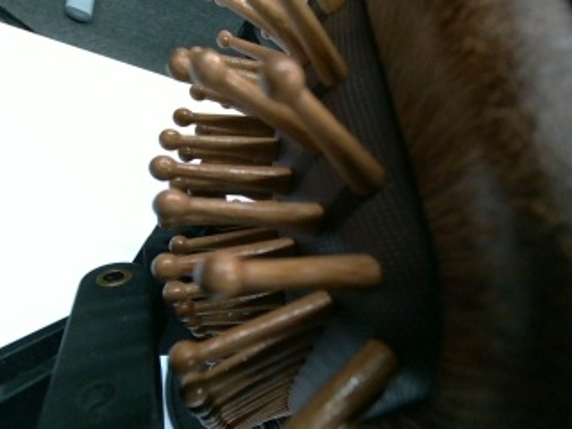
> How much distance separates the camera from the surface at (x=92, y=299) (m)? Roughly is fine.
0.07 metres.
> The surface at (x=86, y=328) to the surface at (x=192, y=208), how far (m)? Roughly is fine.
Estimated: 0.03 metres.
> Distance between the surface at (x=140, y=186) and the surface at (x=126, y=134) please
Give it in m. Roughly is fine.
That's roughly 0.05 metres.
> Tell which is farther away: the surface at (x=192, y=208) or the surface at (x=177, y=45).
The surface at (x=177, y=45) is more distant.
> The surface at (x=176, y=45) further away than the surface at (x=126, y=134)? Write 1 for yes and 0 for no.
1
